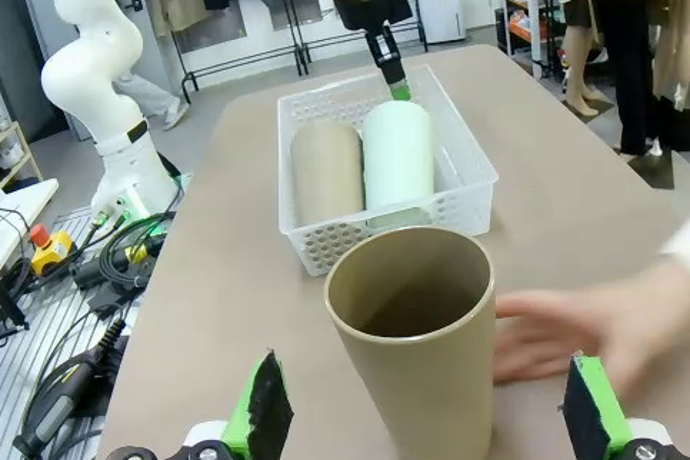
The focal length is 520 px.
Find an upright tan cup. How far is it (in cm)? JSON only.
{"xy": [415, 347], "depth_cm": 22.5}
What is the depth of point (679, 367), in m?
0.355
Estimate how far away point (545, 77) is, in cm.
303.9
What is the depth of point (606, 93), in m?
2.747
